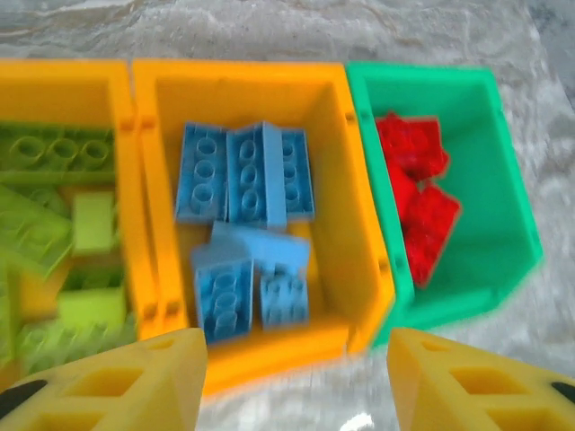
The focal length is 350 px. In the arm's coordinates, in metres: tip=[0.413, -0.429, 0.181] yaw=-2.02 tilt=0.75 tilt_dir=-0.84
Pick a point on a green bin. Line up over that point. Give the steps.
Green bin: at (503, 180)
Going straight down, the gripper lands at: (226, 323)
Offset right in the picture ~ 0.184 m
Offset up in the picture ~ 0.095 m
Picture right, in the arm's axes = (cos(yaw), sin(yaw)) = (cos(-2.02), sin(-2.02)) = (-0.434, -0.901)
Picture up, in the arm's axes = (-sin(yaw), cos(yaw)) = (0.901, -0.434)
Move = offset right * picture right + offset up * picture up = 0.184 * (-0.434, -0.901) + 0.095 * (0.901, -0.434) = (0.006, -0.207) m
Target = tip + move = (0.413, -0.429) + (0.006, -0.207) = (0.419, -0.636) m
Length of the move = sqrt(0.006**2 + (-0.207)**2) = 0.207 m
Already lined up (within 0.02 m)? 0.207 >= 0.02, so no
